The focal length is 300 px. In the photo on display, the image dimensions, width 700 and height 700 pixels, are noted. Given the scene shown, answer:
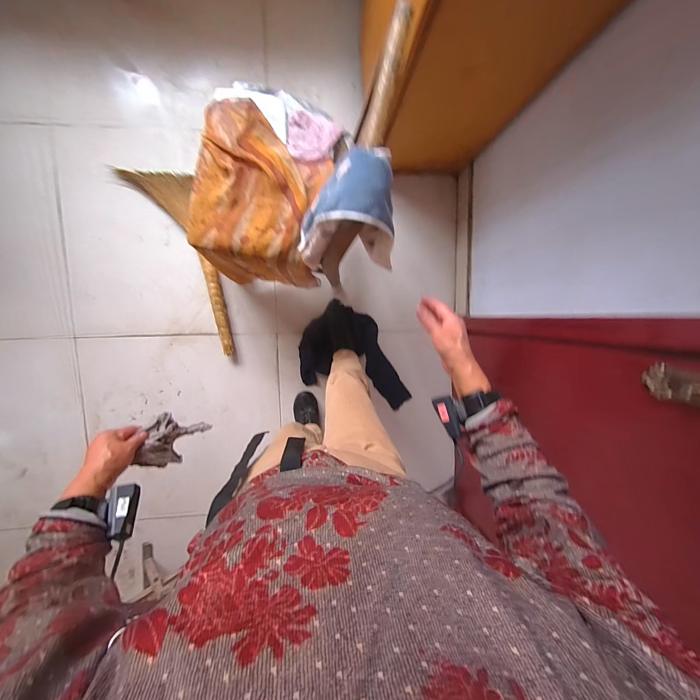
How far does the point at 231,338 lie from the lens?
1230 mm

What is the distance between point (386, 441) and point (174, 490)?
116.9cm

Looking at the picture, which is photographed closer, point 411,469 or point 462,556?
point 462,556

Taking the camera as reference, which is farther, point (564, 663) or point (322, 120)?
point (322, 120)

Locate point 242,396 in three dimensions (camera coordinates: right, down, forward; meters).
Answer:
(-0.458, 0.197, 1.300)

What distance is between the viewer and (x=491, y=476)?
41.5cm

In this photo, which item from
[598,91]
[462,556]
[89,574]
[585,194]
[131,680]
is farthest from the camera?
[585,194]

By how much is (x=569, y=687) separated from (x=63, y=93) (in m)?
1.876

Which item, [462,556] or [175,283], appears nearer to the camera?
[462,556]

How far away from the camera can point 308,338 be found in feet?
4.203

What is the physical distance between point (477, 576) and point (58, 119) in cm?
178.1

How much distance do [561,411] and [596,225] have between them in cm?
61.2

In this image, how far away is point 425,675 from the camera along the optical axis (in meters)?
0.163

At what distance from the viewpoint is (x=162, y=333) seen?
1.202 metres

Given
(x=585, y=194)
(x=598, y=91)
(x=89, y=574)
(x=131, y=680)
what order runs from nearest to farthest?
(x=131, y=680), (x=89, y=574), (x=598, y=91), (x=585, y=194)

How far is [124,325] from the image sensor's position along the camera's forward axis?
1189 millimetres

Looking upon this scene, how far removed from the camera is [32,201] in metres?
1.154

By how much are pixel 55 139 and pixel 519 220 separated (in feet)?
5.502

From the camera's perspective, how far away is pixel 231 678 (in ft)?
0.529

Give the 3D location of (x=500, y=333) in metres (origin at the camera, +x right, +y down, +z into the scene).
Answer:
(0.620, -0.067, 1.255)

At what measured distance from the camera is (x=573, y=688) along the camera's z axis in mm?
170

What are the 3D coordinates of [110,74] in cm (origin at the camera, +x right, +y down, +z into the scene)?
(-88.6, -101.7, 112.5)

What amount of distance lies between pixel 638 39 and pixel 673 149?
0.236m
